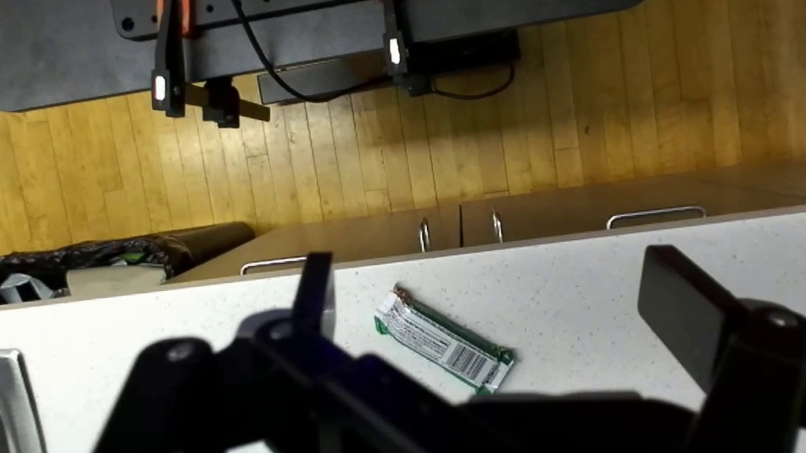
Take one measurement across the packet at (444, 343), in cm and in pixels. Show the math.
True size ≈ 13.6 cm
Edge pixels: (380, 306), (506, 378)
Apparent size = sqrt((506 - 380)^2 + (378 - 306)^2) = 145 px
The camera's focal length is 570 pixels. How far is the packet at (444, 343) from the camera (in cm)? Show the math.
Depth = focal length * true size / apparent size = 570 * 13.6 / 145 = 53.5 cm
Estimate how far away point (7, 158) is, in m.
1.572
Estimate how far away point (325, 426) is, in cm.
9.4
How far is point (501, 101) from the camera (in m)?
1.356
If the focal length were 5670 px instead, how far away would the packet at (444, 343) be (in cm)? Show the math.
Depth = focal length * true size / apparent size = 5670 * 13.6 / 145 = 531.8 cm
